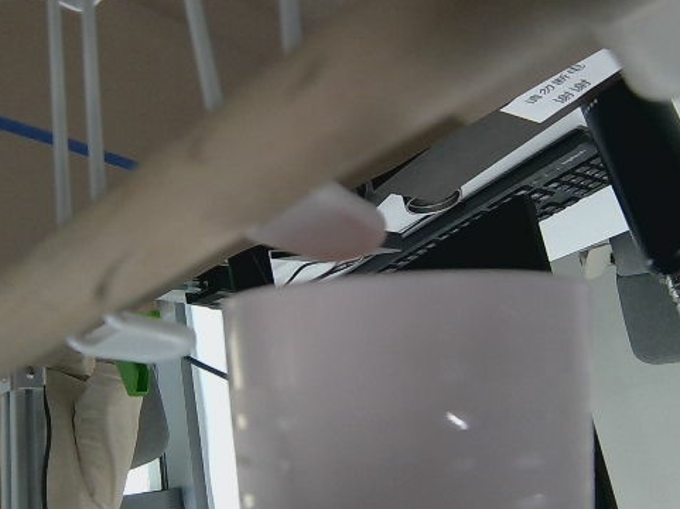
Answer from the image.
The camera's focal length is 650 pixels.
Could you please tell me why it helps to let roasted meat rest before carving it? Resting helps the meat hold on to its juices when it is cut.
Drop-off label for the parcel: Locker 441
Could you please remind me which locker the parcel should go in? Locker 441
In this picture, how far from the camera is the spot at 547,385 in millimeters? 123 millimetres
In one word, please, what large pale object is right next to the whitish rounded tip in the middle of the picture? Cup
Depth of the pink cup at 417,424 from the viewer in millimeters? 113 millimetres
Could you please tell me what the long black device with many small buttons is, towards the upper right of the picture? A computer keyboard
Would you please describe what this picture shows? A tilted close-up shows a pale pinkish cup in front of a desk area with a black keyboard, with a blurred tan bar crossing the upper part of the view.
